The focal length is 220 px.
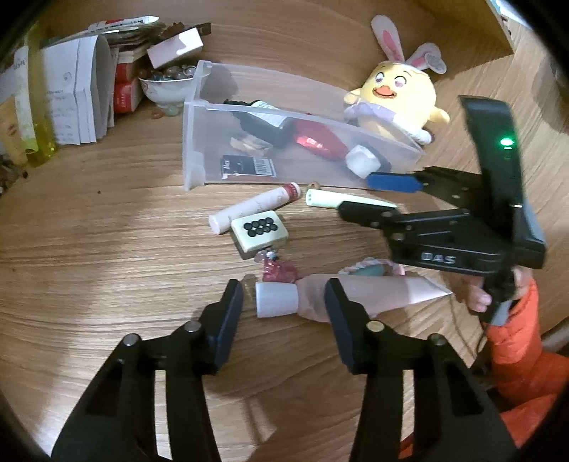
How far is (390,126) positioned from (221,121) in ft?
0.797

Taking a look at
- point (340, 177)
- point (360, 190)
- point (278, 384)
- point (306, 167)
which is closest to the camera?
point (278, 384)

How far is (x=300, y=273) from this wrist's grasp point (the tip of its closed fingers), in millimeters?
27

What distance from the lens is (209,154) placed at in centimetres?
15.2

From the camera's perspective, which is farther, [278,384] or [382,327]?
[278,384]

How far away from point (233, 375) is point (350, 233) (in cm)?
15.2

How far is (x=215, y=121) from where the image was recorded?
5.08 inches

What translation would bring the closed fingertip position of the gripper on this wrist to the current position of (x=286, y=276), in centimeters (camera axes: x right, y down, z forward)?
(0.2, -0.4, 1.1)

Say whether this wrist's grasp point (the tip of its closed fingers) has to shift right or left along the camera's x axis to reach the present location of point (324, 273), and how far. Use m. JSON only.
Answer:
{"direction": "right", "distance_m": 0.030}

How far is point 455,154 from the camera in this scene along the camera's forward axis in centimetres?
30.4

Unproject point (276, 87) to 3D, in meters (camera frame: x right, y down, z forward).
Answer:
(-0.011, -0.195, 0.255)

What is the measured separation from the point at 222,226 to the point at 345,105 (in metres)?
0.292

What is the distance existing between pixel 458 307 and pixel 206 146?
0.295m

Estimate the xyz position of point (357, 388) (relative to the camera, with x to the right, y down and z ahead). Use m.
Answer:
(0.048, 0.104, 0.109)

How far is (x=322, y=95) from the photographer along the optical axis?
28.1 centimetres

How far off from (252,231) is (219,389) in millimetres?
101

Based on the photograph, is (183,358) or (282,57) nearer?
(183,358)

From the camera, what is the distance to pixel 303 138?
16.4cm

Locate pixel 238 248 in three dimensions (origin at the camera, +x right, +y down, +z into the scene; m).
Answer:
(-0.031, 0.013, 0.147)

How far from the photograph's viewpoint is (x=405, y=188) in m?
0.192

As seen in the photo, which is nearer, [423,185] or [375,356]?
[375,356]

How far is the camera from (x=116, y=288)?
0.105 metres

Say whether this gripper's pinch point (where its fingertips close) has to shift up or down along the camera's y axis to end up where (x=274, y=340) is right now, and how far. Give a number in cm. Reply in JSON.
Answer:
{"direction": "down", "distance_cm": 3.2}

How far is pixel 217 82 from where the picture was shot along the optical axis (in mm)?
227

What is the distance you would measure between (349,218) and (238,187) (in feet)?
0.330

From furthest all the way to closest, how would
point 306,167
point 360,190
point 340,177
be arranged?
point 360,190
point 340,177
point 306,167

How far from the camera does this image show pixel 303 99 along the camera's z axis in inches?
11.08
